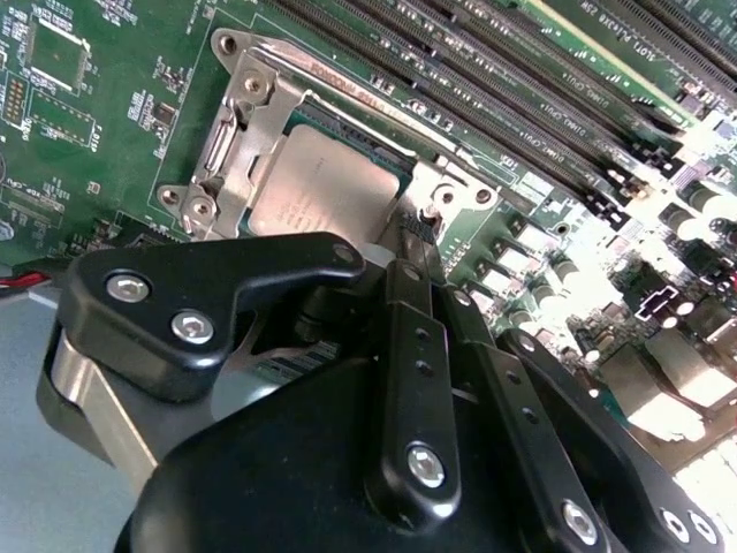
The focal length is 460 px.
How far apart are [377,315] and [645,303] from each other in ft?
0.36

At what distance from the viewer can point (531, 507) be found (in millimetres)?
67

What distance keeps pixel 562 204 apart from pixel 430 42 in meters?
0.07

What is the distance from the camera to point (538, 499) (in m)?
0.07

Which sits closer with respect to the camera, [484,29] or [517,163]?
[484,29]

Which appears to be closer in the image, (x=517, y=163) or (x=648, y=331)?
(x=517, y=163)

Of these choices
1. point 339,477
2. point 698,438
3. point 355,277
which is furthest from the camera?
point 698,438

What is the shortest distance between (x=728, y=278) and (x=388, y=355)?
13.3 cm

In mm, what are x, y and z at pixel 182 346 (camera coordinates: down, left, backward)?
(11, 28, -69)

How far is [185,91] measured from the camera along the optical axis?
0.14 meters

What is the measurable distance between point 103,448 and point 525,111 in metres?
0.14

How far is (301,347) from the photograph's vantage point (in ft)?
0.36

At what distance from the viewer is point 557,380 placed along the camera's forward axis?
0.360ft

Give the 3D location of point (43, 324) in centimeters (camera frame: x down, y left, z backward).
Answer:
(1.9, 12.4, -17.2)

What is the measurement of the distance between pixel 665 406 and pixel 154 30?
213mm

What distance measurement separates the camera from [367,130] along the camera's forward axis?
0.474ft

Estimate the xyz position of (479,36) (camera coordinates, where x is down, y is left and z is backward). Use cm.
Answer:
(-6.8, -3.2, -12.9)

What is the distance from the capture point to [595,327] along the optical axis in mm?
183

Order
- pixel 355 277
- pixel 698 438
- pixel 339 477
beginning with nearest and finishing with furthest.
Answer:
pixel 339 477 < pixel 355 277 < pixel 698 438

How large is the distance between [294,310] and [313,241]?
1.8cm

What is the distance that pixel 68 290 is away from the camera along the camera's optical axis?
0.230 ft

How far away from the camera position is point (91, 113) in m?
0.15

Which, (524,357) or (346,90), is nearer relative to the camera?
(524,357)
